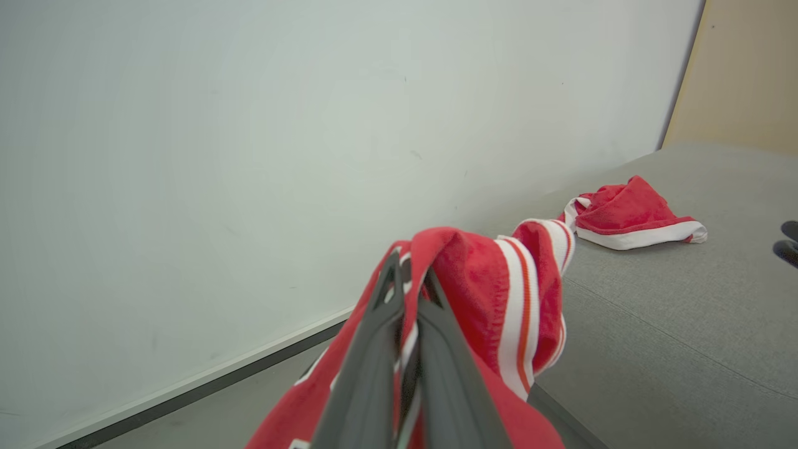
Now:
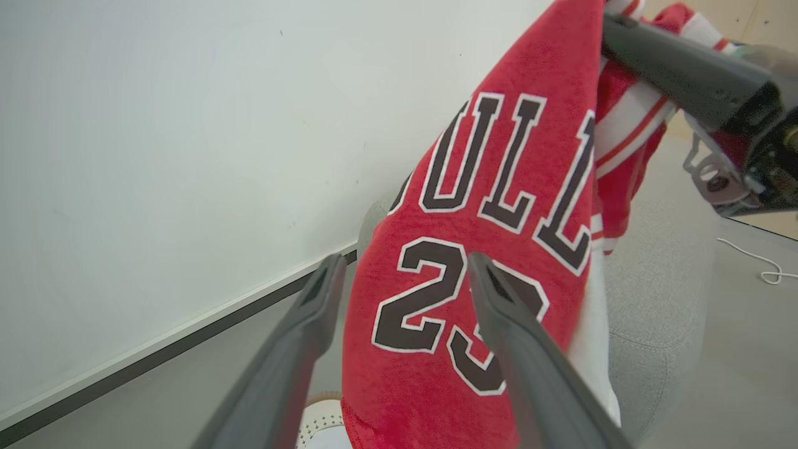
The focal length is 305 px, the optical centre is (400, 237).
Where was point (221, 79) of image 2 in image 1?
[362, 119]
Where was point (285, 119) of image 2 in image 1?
[408, 151]
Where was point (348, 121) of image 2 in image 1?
[461, 151]
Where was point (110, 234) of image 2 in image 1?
[268, 245]
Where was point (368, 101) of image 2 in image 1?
[481, 131]
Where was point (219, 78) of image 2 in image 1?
[360, 119]
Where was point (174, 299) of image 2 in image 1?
[305, 304]
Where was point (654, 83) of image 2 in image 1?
moved
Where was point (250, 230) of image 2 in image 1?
[370, 248]
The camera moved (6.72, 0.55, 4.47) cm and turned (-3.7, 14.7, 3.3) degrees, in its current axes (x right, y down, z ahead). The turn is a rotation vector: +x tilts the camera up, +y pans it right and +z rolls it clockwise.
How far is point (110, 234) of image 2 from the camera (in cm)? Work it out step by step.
Match in image 1: (268, 245)
Lens distortion: too large to triangulate
Depth by eye ~ 49.0 cm
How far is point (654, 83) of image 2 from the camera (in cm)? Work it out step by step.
Match in image 1: it moved, so can't triangulate
Depth by eye ~ 12.4 cm
